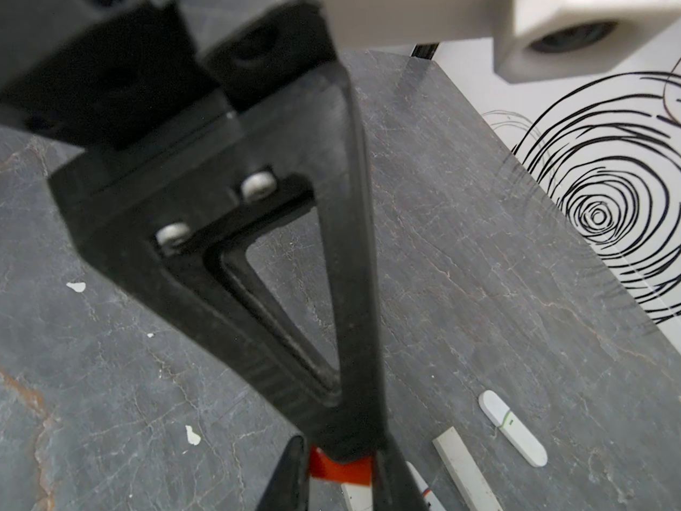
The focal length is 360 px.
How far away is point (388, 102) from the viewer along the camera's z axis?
523mm

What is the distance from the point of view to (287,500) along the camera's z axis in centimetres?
7.0

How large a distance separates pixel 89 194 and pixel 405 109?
0.51m

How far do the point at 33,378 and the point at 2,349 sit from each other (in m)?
0.02

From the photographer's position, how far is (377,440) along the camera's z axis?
0.09 metres

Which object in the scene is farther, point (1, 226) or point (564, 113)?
point (564, 113)

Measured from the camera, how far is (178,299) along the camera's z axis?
0.08 m

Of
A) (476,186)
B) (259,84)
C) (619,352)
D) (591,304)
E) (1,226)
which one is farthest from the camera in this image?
(476,186)

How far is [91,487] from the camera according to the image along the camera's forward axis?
0.603 feet

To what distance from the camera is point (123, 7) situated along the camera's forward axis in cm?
5.0

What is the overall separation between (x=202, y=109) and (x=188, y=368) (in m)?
0.20

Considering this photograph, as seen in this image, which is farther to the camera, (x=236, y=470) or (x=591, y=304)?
(x=591, y=304)

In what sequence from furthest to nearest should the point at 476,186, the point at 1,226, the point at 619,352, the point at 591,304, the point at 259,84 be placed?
the point at 476,186
the point at 591,304
the point at 619,352
the point at 1,226
the point at 259,84

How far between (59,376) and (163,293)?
18.1cm

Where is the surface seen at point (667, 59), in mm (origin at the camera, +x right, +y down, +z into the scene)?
(403, -225, 435)

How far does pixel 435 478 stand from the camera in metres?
0.24

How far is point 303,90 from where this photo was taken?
66 mm

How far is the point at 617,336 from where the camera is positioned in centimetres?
39.7

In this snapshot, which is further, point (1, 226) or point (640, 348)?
point (640, 348)

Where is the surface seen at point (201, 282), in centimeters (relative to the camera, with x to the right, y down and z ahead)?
(-3.2, 0.6, 8.3)

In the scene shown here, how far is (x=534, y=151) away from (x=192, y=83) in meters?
0.63

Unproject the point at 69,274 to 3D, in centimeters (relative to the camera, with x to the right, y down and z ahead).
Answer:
(-17.7, 1.1, 23.6)

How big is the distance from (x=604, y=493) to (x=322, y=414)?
31.6 cm
